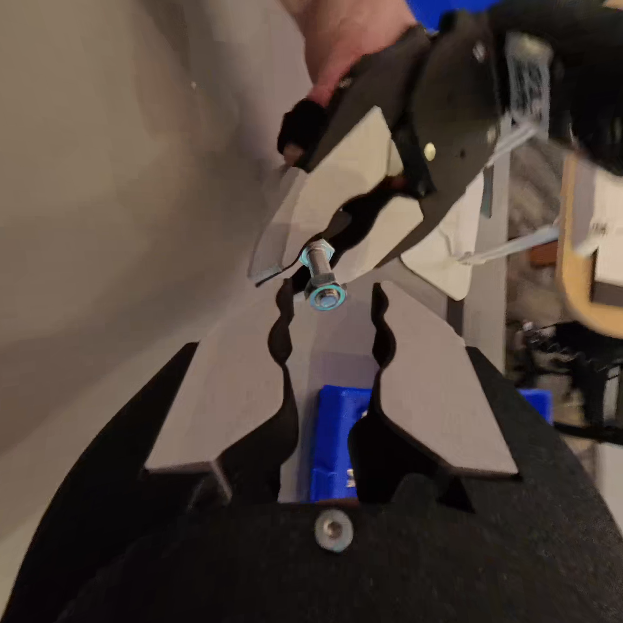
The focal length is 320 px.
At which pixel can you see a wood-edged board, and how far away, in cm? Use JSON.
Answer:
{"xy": [579, 301], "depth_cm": 24.7}

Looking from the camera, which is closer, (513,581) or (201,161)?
(513,581)

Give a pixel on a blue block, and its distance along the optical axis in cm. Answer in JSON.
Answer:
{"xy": [334, 445], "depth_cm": 24.0}

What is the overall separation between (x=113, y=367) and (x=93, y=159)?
0.412 feet

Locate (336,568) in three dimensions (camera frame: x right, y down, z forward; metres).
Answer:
(0.004, 0.036, 0.045)

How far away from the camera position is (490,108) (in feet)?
0.495

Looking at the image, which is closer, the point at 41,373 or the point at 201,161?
the point at 41,373

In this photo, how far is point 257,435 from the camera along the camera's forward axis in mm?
68

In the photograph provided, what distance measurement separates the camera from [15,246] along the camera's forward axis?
0.587 feet

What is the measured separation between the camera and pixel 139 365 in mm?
211

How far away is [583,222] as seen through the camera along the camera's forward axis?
24.5 cm

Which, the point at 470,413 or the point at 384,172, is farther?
the point at 384,172

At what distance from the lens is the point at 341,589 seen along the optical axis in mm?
43

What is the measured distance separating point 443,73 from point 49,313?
0.232m

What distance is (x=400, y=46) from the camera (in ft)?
0.399

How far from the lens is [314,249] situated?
5.87 inches

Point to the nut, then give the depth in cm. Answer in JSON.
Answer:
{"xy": [323, 295], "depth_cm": 13.4}

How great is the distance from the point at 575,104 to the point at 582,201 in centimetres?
19.4

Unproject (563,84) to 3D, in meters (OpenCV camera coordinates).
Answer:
(0.093, -0.083, 0.110)

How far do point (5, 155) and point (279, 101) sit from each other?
19.2 centimetres
